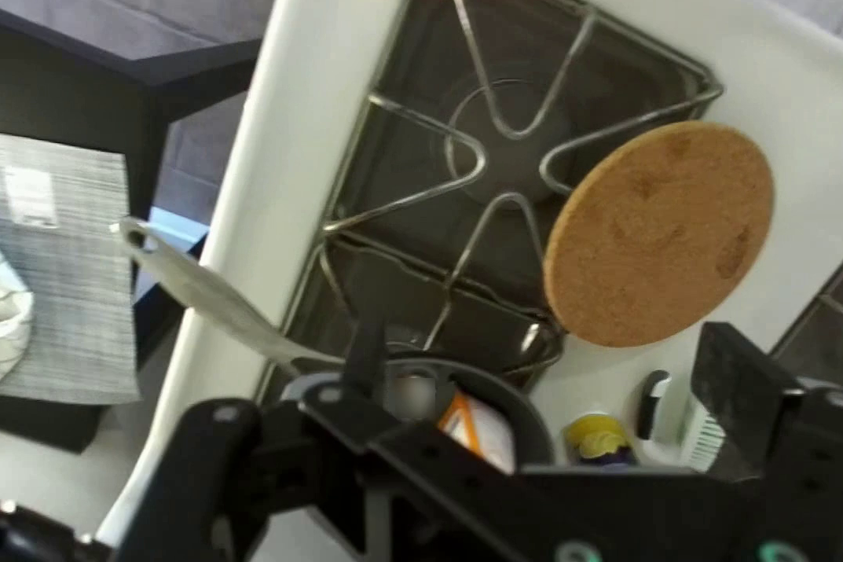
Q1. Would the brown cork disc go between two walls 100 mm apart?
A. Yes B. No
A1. B. No

